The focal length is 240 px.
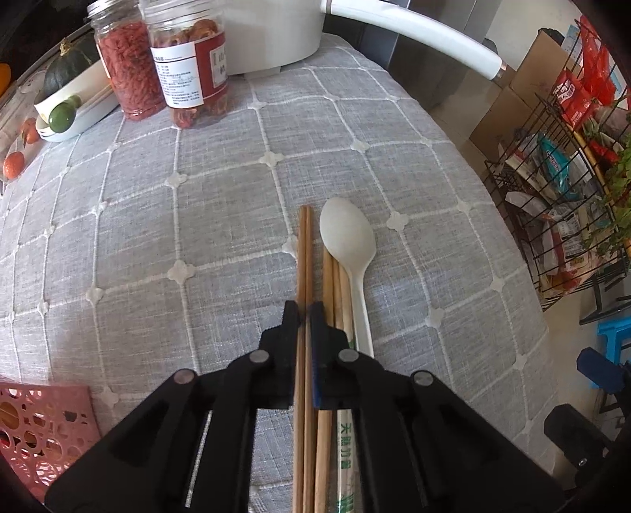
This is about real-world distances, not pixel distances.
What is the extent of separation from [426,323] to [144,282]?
6.99 inches

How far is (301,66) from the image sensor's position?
22.3 centimetres

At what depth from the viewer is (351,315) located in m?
0.127

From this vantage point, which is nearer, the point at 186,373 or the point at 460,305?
the point at 186,373

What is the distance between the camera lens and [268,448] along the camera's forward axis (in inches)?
3.85

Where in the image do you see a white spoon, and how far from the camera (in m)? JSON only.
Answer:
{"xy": [348, 245], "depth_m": 0.138}

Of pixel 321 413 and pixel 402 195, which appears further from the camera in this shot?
pixel 402 195

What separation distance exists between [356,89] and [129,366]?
1.014 feet

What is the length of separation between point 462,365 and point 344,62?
33.7 centimetres

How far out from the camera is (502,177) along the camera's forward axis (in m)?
0.326

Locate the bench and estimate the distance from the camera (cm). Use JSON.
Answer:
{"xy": [197, 221], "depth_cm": 14.5}

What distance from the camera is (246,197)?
0.506 feet

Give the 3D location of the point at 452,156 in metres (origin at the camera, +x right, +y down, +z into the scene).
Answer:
(0.141, -0.088, 0.189)

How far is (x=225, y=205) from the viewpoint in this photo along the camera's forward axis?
0.495ft

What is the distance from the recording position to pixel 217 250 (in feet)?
0.457

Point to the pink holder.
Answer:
[35,426]

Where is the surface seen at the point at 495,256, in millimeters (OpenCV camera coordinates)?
(156, 7, 153)

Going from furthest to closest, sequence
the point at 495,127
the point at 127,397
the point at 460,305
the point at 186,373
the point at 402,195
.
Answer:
the point at 495,127 > the point at 402,195 > the point at 460,305 > the point at 127,397 > the point at 186,373

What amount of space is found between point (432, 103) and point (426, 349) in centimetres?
88.3

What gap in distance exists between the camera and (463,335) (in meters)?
0.129
